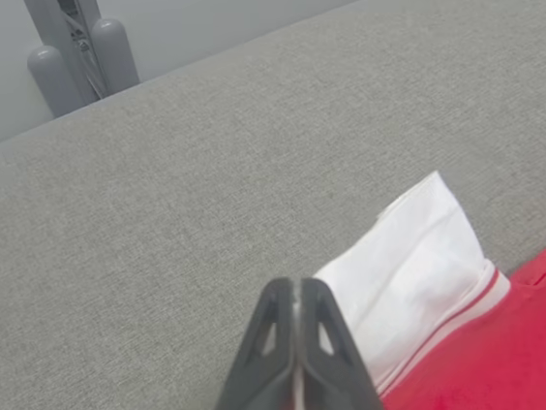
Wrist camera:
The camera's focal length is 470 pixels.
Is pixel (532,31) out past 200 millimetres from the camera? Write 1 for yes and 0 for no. 1
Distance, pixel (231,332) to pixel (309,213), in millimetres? 79
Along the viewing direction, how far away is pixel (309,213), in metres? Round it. 0.26
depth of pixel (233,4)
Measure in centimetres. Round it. 65
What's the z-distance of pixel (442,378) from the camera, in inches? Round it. 8
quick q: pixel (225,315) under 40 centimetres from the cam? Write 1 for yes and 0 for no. 1
